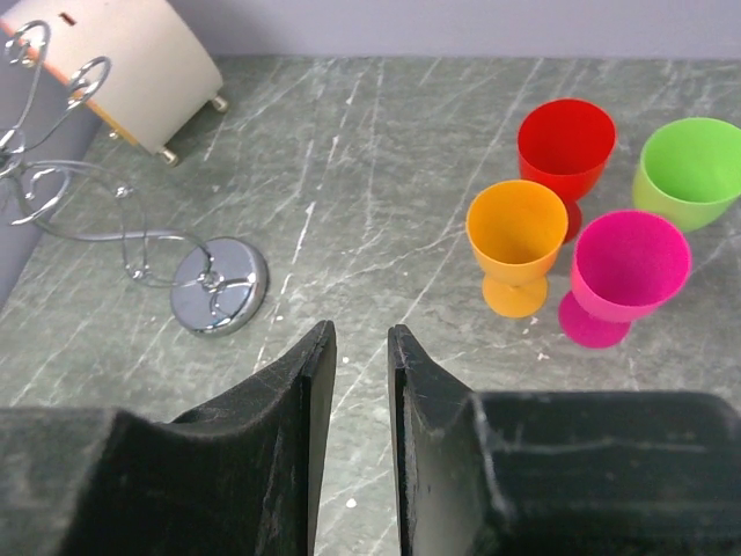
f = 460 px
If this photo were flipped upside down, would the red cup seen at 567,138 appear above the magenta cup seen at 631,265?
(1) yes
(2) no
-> (2)
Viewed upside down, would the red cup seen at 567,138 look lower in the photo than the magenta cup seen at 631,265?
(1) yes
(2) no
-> (1)
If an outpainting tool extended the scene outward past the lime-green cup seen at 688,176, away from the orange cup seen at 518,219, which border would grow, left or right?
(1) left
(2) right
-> (2)
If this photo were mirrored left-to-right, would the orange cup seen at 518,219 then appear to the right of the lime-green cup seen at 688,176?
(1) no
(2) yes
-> (2)
